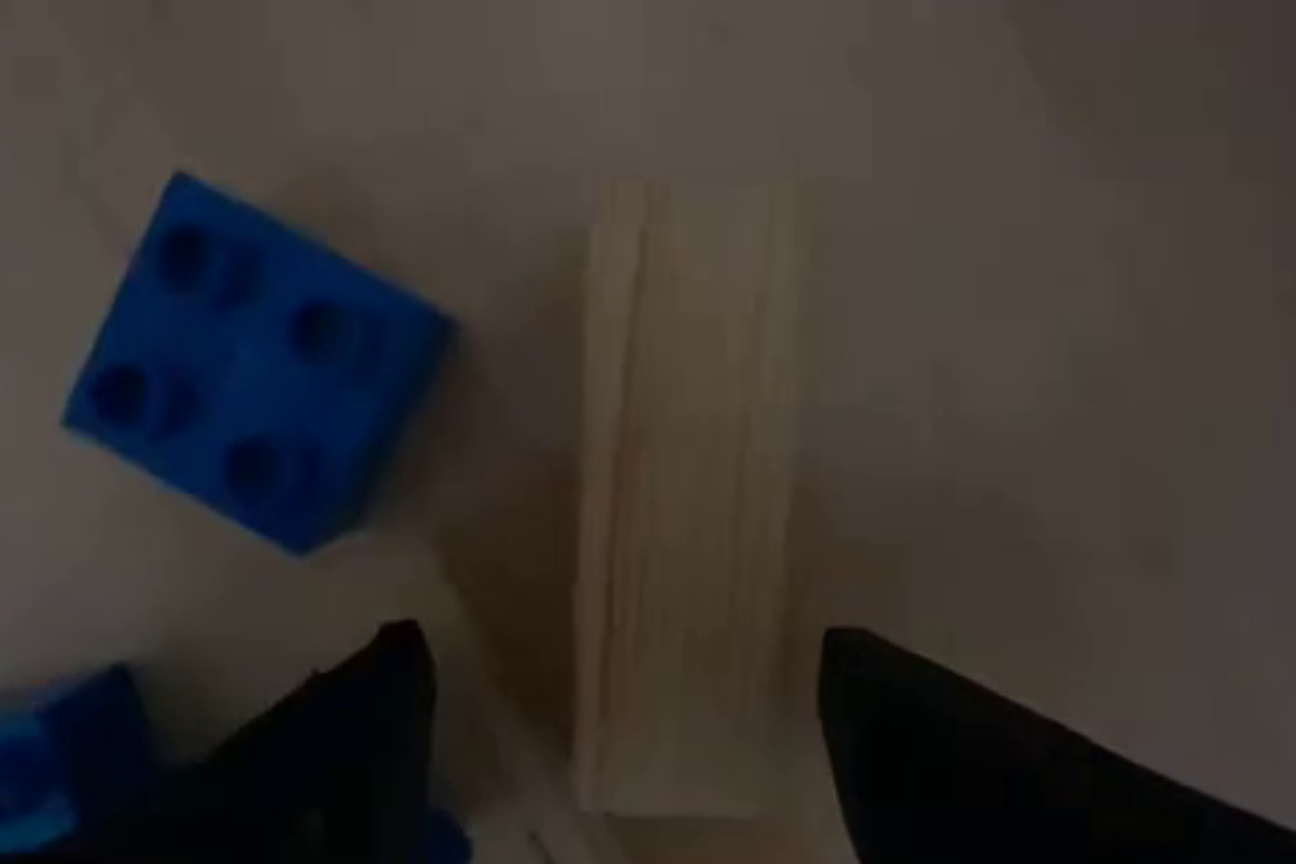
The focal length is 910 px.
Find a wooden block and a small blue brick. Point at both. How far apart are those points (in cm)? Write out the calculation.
Wooden block: at (694, 242), depth ≈ 11.1 cm
Small blue brick: at (256, 374), depth ≈ 10.1 cm
Difference in the image plane ≈ 5.3 cm
Depth difference = 11.1 − 10.1 = 1.0 cm
Total distance = √(difference in the image plane² + depth difference²) = √(5.3² + 1.0²) = 5.4 cm
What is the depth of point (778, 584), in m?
0.12
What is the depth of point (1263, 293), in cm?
10.9
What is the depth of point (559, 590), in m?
0.12
